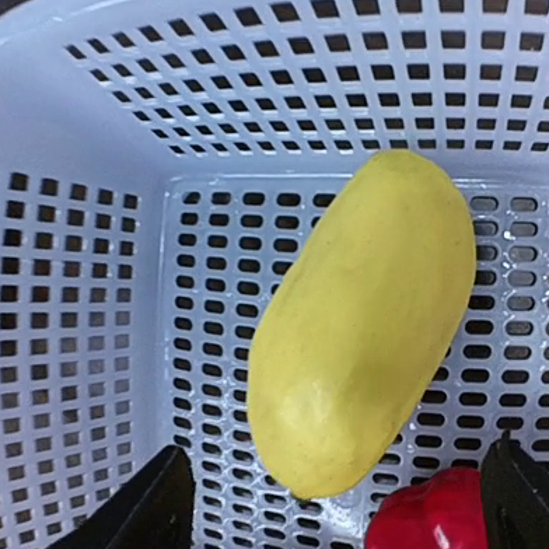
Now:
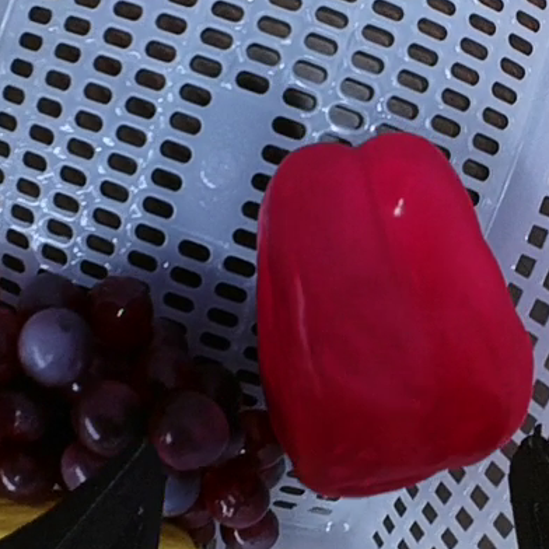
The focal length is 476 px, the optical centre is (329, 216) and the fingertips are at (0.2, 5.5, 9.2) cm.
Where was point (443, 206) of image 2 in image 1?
[471, 533]
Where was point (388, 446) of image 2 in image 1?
out of view
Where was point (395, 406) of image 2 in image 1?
out of view
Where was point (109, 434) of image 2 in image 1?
out of view
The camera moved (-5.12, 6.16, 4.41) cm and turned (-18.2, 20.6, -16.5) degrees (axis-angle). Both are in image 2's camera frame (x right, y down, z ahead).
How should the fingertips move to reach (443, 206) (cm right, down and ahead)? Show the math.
Same point in image 1: (471, 533)
Lens distortion: large, but it mostly cancels out here
Without the rotation = (471, 533) rotated by (18.2, -20.6, 16.5) degrees = (228, 346)
Shift in x = 228 − 443 = -215 px
Pixels from centre = 228 − 329 = -101 px
Depth = (focal length × move right − pixels from centre × move ahead) ÷ shift = (476 × (-5.12) − (-101) × 4.41) ÷ (-215) = (-2437.12 − (-445.41)) ÷ (-215) = -1991.71 ÷ (-215) = 9.3 cm
Right of the camera = (x − centre x) × depth ÷ focal length = (443 − 329) × 9.3 ÷ 476 = 2.2 cm
Down from the camera = (y − centre y) × depth ÷ focal length = (206 − 216) × 9.3 ÷ 476 = -0.2 cm
Offset = (right, down, depth) − fingertips = (2.2, -0.2, 9.3) − (0.2, 5.5, 9.2) = (2.0, -5.7, 0.1) cm
Would the fingertips close on that exact spot? no
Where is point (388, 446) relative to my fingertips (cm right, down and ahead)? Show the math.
Same point in image 1: out of view, so can't triangulate
Estimated depth ≈ 9.6 cm
Right of the camera ≈ 1.3 cm
Down from the camera ≈ 5.0 cm
Offset = (right, down, depth) − fingertips = (1.3, 5.0, 9.6) − (0.2, 5.5, 9.2) = (1.1, -0.5, 0.4) cm
Would the fingertips close on that exact spot? yes
